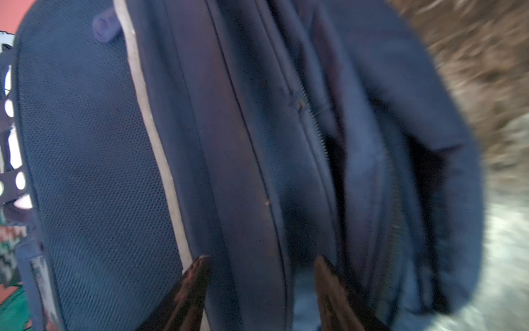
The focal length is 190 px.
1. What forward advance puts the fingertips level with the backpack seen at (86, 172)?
roughly 1.5 inches
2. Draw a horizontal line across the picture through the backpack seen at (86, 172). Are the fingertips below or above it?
below
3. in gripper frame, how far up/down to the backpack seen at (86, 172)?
up by 1.2 inches
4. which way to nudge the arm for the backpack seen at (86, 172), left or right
left
